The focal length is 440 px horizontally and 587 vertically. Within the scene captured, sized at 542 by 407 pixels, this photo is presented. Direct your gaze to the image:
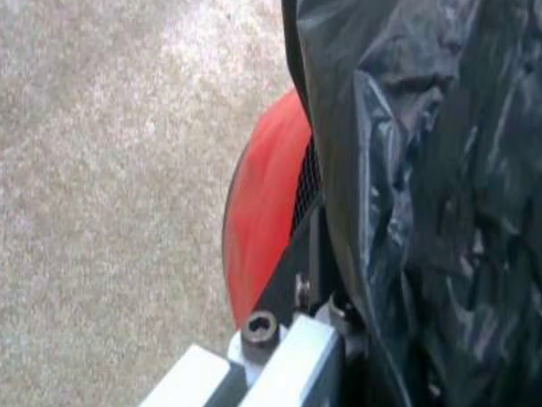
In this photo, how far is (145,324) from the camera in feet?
1.475

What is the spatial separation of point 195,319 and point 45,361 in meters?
0.141

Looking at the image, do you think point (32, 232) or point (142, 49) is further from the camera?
point (142, 49)

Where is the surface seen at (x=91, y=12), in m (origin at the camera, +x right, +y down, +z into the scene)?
(-0.212, -0.172, 0.550)

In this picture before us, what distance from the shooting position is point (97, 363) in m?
0.413

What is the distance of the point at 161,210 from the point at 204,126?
0.401 ft

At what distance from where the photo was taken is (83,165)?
47.2 centimetres

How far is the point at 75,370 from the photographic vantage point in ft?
1.313

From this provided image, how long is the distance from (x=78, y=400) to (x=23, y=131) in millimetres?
201

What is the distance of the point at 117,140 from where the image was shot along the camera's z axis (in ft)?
1.662

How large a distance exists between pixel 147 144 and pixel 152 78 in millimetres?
77

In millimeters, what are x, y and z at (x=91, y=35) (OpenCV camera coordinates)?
(-207, -149, 538)

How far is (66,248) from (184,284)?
0.117 m

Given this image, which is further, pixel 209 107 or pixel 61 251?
pixel 209 107

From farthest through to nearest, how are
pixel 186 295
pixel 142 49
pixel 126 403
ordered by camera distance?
pixel 142 49, pixel 186 295, pixel 126 403

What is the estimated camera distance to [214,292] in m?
0.510

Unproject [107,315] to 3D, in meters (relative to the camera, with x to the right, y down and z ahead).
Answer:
(-0.151, 0.079, 0.432)

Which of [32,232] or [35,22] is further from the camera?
[35,22]

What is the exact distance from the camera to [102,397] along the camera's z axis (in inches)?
15.93

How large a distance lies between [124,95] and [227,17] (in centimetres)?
23.5

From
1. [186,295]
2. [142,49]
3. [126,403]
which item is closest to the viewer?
[126,403]

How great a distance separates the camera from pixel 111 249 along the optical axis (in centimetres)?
45.7

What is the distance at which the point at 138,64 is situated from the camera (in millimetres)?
563
